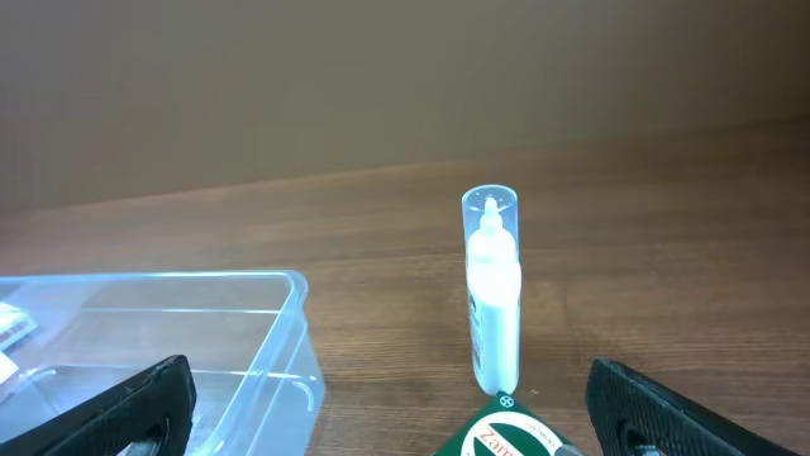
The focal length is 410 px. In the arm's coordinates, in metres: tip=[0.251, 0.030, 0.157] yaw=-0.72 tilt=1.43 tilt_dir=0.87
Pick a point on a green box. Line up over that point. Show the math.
Green box: pixel (504, 431)
Where the gripper would land: below the image
Offset right in the image ≈ 0.034 m
Offset up in the image ≈ 0.068 m
Image right, in the arm's axes = (cos(yaw), sin(yaw)) = (cos(-0.72), sin(-0.72)) = (0.752, -0.659)
Image up, in the arm's axes = (-sin(yaw), cos(yaw)) = (0.659, 0.752)
Move = offset right × image right + offset up × image up = 0.034 × (0.752, -0.659) + 0.068 × (0.659, 0.752) = (0.070, 0.029) m
New position = tip + move = (0.251, 0.030) + (0.070, 0.029) = (0.321, 0.059) m
Length of the move = √(0.070² + 0.029²) = 0.076 m
Lined up to begin with (within 0.02 m)? 0.076 ≥ 0.02, so no
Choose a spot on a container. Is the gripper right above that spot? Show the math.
Container: pixel (117, 321)
Where the gripper would land: below the image
Offset right in the image ≈ -0.243 m
Offset up in the image ≈ 0.163 m
Image right, in the arm's axes = (cos(yaw), sin(yaw)) = (cos(-0.72), sin(-0.72)) = (0.752, -0.659)
Image up, in the arm's axes = (-sin(yaw), cos(yaw)) = (0.659, 0.752)
Move = offset right × image right + offset up × image up = -0.243 × (0.752, -0.659) + 0.163 × (0.659, 0.752) = (-0.075, 0.283) m
New position = tip + move = (0.251, 0.030) + (-0.075, 0.283) = (0.176, 0.313) m
Length of the move = √((-0.075)² + 0.283²) = 0.293 m
Lined up (within 0.02 m)? 0.293 ≥ 0.02, so no
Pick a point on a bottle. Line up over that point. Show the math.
Bottle: pixel (482, 222)
Where the gripper would land: below the image
Offset right in the image ≈ 0.035 m
Offset up in the image ≈ 0.119 m
Image right, in the arm's axes = (cos(yaw), sin(yaw)) = (cos(-0.72), sin(-0.72)) = (0.752, -0.659)
Image up, in the arm's axes = (-sin(yaw), cos(yaw)) = (0.659, 0.752)
Move = offset right × image right + offset up × image up = 0.035 × (0.752, -0.659) + 0.119 × (0.659, 0.752) = (0.105, 0.066) m
New position = tip + move = (0.251, 0.030) + (0.105, 0.066) = (0.356, 0.096) m
Length of the move = √(0.105² + 0.066²) = 0.124 m
Lined up to begin with (within 0.02 m)? 0.124 ≥ 0.02, so no
